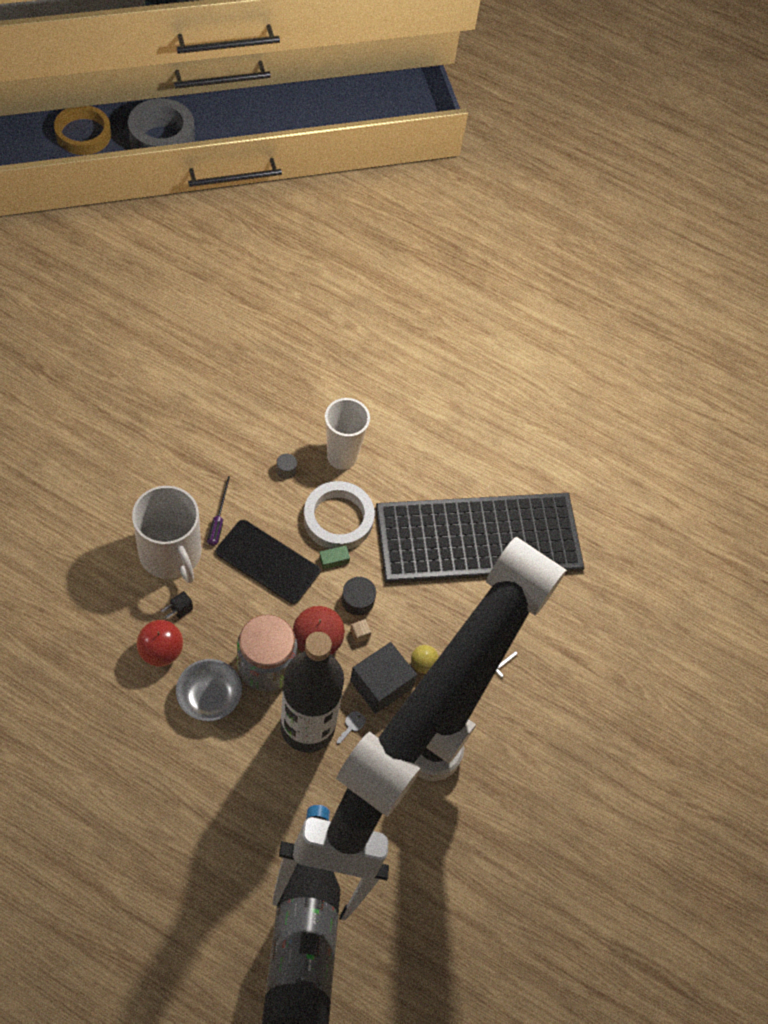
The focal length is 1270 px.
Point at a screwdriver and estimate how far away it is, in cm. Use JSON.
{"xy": [217, 523], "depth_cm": 186.5}
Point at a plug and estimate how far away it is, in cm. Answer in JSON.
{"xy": [179, 606], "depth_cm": 177.8}
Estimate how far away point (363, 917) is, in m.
1.636
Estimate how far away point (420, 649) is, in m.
1.780
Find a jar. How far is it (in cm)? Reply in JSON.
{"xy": [265, 652], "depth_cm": 169.2}
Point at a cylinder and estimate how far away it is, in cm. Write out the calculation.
Position in the image: (358, 596)
Endpoints: (358, 577), (358, 615)
Apparent size = 615 - 577 = 38 px
True size ≈ 5.5 cm
Depth = focal length × true size / apparent size = 1270 × 5.5 / 38 = 183.8 cm
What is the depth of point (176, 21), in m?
1.891
